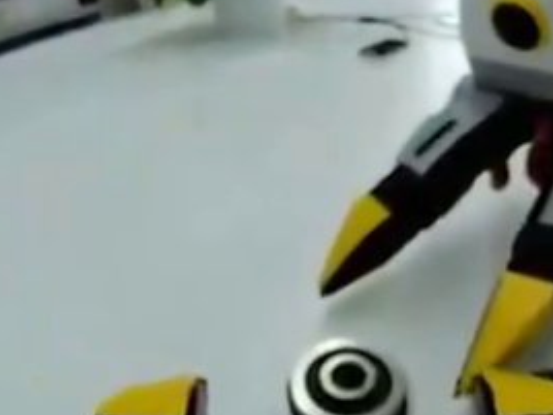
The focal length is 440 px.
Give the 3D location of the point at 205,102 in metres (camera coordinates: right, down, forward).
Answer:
(-0.077, -0.110, 0.453)

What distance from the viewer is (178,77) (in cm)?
54.1

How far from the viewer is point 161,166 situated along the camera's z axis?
33.2 centimetres

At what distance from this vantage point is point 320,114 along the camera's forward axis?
1.338 ft

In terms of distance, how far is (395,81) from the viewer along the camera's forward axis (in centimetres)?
49.6

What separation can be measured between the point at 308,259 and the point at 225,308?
0.178ft

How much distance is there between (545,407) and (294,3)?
1.235 metres

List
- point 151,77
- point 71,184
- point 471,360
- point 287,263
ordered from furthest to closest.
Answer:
point 151,77 > point 71,184 > point 287,263 > point 471,360

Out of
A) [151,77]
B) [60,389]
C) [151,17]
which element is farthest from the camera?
[151,17]

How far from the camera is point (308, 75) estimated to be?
0.522m

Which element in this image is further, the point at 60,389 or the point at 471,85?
the point at 471,85

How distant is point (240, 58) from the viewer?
60.5cm

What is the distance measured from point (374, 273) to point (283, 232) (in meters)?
0.060

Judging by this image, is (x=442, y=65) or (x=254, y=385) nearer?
(x=254, y=385)

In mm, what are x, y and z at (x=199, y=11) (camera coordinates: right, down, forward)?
(-222, -524, 1095)

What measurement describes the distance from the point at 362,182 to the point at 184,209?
0.397 feet

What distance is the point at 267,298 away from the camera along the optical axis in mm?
211

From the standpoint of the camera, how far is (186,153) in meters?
0.348

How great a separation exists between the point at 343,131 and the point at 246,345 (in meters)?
0.237

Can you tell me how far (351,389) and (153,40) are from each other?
0.788m

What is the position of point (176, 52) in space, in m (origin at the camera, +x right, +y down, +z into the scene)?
(-0.167, -0.247, 0.669)

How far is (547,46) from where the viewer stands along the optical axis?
0.462 feet
